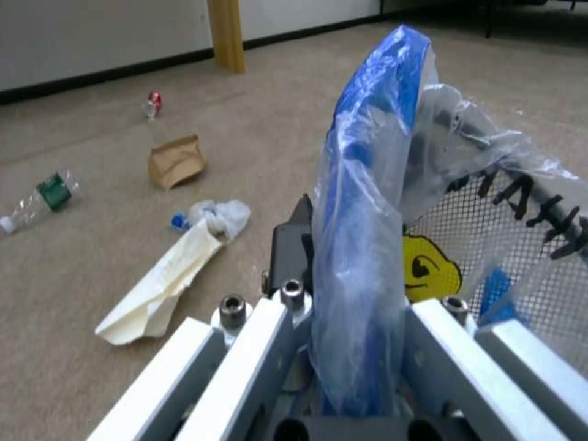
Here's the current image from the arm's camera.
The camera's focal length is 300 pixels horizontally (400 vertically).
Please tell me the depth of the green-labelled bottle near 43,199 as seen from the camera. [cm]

77.5 centimeters

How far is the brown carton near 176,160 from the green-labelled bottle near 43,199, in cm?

34.4 centimeters

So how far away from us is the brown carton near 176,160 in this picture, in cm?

84.5 centimeters

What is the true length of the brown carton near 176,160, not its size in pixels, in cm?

15.6 centimeters

